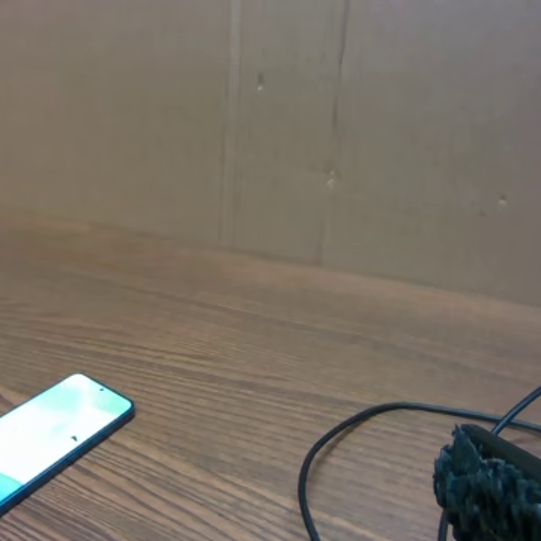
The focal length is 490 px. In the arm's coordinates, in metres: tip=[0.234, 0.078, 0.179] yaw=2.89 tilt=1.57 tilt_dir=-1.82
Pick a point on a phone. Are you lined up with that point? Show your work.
Phone: at (53, 429)
Going straight down, the gripper lands: below the image
Offset right in the image ≈ -0.118 m
Offset up in the image ≈ 0.204 m
Image right, in the arm's axes = (cos(yaw), sin(yaw)) = (cos(2.89), sin(2.89)) = (-0.969, 0.249)
Image up, in the arm's axes = (-sin(yaw), cos(yaw)) = (-0.249, -0.969)
Move = offset right · image right + offset up · image up = -0.118 · (-0.969, 0.249) + 0.204 · (-0.249, -0.969) = (0.064, -0.227) m
Goal = tip + move = (0.234, 0.078) + (0.064, -0.227) = (0.298, -0.149) m
Distance to move = √(0.064² + (-0.227)²) = 0.236 m
Lined up (within 0.02 m)? 0.236 ≥ 0.02, so no
